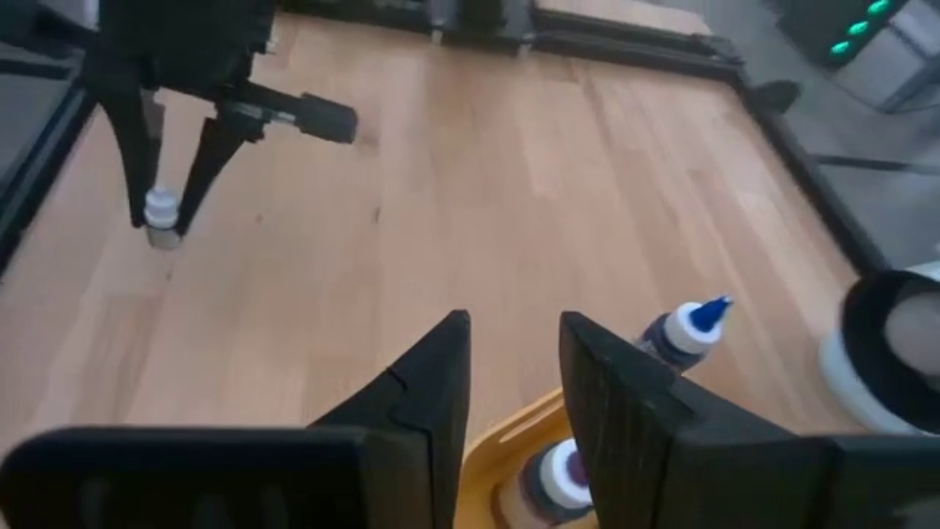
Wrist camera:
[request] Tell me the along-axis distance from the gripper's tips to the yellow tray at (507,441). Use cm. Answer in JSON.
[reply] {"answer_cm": 10.6}
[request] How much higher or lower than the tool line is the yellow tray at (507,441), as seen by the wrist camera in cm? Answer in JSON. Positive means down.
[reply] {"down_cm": 12.0}
